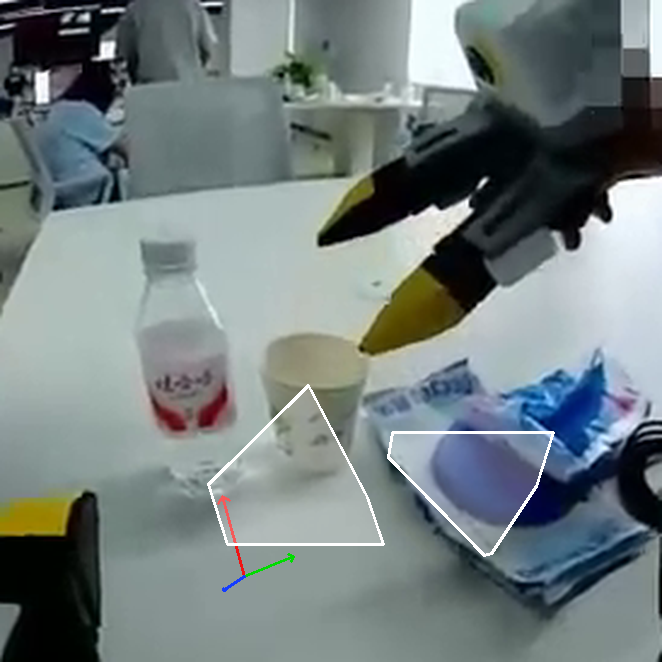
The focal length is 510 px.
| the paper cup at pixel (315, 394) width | 5.7 centimetres |
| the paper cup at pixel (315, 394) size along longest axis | 9.3 centimetres |
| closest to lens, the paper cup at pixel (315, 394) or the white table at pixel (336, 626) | the white table |
